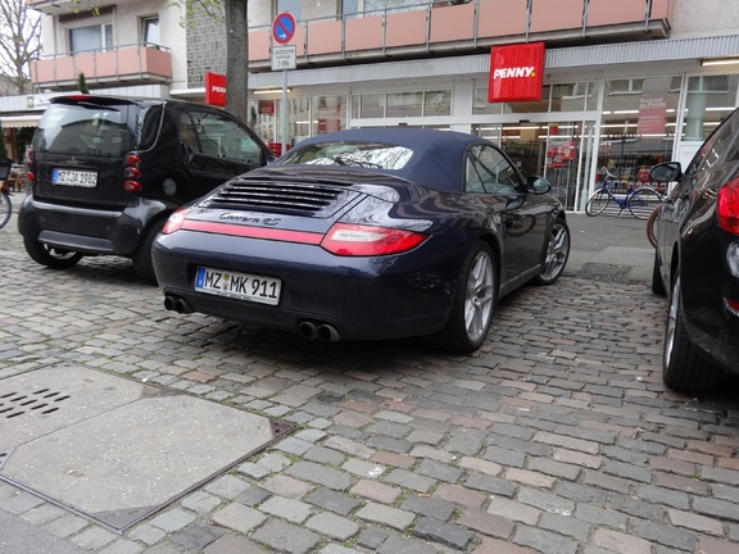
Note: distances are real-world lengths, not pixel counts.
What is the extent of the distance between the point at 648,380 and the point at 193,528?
2.73 metres

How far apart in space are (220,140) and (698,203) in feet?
15.1

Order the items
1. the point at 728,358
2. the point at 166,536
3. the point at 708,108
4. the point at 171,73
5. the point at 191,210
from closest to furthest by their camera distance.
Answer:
1. the point at 166,536
2. the point at 728,358
3. the point at 191,210
4. the point at 708,108
5. the point at 171,73

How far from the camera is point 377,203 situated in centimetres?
328

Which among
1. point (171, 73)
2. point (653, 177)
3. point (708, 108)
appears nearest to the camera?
point (653, 177)

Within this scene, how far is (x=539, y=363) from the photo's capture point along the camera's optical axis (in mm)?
3765

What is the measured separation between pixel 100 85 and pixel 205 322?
24240 mm

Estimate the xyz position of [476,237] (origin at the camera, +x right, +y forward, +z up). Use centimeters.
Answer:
(69, 370, 25)

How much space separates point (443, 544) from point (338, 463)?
651mm

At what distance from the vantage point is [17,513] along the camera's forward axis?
2.11 metres

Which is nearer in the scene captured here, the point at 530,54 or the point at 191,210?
the point at 191,210

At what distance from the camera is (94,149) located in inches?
208

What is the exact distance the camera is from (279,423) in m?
2.82

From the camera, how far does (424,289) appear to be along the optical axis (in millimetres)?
3289

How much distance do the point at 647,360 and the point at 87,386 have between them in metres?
3.43

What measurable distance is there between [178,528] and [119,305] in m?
3.21

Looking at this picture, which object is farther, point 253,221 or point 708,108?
point 708,108

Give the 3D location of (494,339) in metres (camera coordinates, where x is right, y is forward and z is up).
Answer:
(0.93, 4.29, -0.46)

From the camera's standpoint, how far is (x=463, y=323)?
11.9ft

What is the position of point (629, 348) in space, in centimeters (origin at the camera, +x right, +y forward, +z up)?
(185, 409, -51)

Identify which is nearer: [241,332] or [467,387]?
[467,387]

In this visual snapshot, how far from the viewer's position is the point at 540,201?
536 centimetres

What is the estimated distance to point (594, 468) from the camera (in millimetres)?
2458
